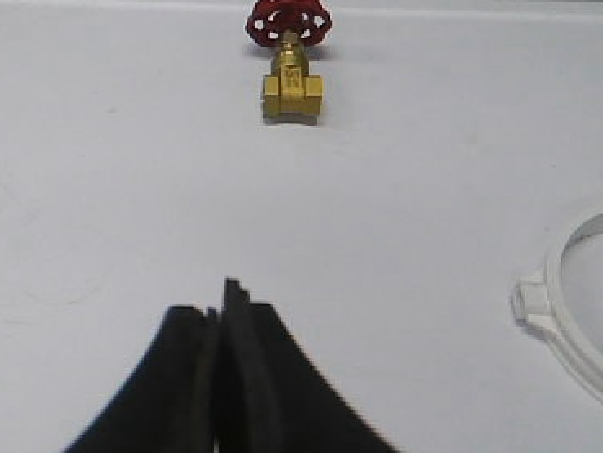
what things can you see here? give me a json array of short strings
["brass valve with a red handwheel", "white ring-shaped object", "black gripper", "white surface"]
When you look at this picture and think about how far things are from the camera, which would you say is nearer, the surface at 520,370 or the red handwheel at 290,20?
surface at 520,370
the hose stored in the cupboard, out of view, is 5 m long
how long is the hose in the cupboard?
the hose in the cupboard is 5 m long.
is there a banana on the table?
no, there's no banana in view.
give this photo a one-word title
valve
